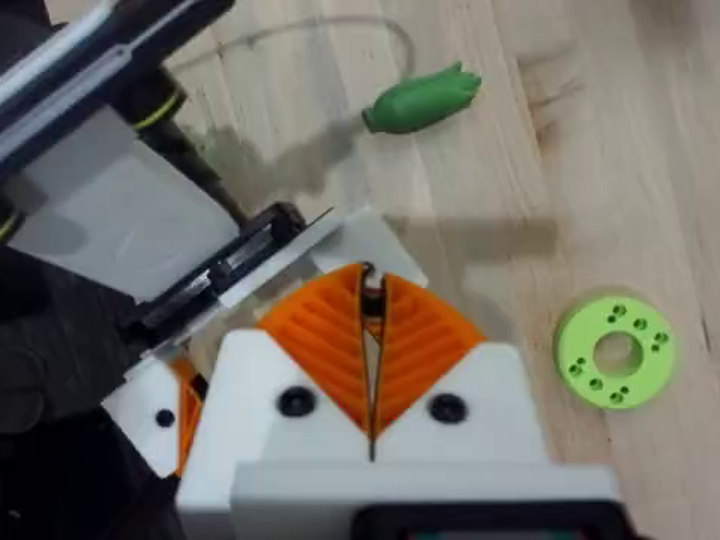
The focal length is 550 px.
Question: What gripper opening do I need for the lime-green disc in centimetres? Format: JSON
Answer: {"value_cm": 8.8}

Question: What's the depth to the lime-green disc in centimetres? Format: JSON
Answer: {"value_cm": 42.4}

